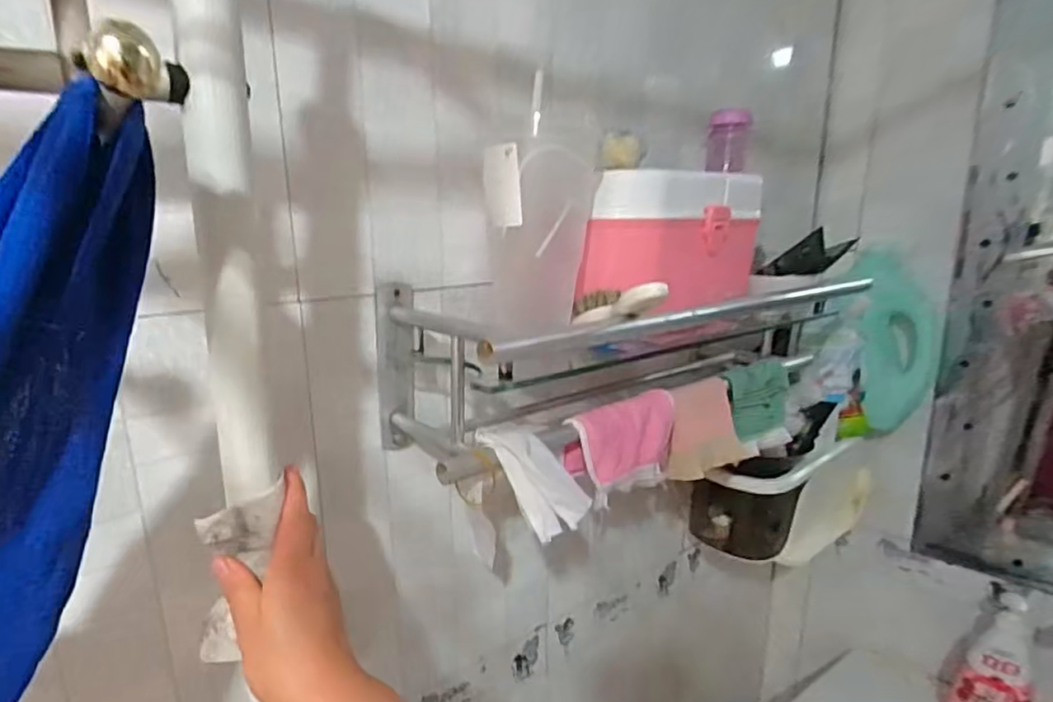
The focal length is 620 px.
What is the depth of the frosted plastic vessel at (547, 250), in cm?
55.8
